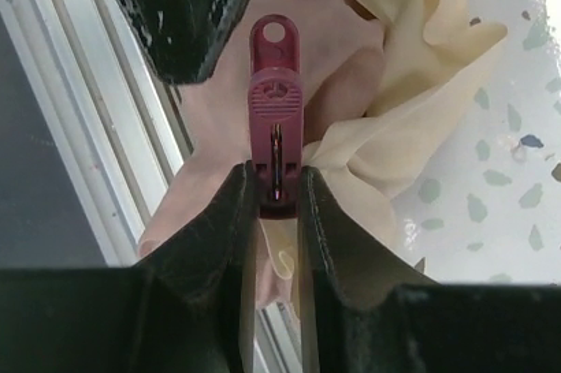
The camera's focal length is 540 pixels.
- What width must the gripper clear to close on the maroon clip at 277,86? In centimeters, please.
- ~1.3 centimeters
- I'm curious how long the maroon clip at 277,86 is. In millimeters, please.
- ~51 millimeters
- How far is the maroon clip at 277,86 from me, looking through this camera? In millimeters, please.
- ~132 millimeters
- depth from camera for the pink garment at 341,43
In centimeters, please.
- ~17.4 centimeters
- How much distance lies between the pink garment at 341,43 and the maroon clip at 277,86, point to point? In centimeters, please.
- ~4.9 centimeters
